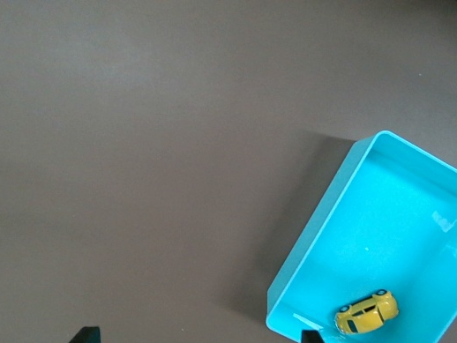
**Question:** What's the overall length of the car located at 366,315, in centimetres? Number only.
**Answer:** 10.3

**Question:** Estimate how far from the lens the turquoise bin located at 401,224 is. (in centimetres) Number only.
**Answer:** 56.3

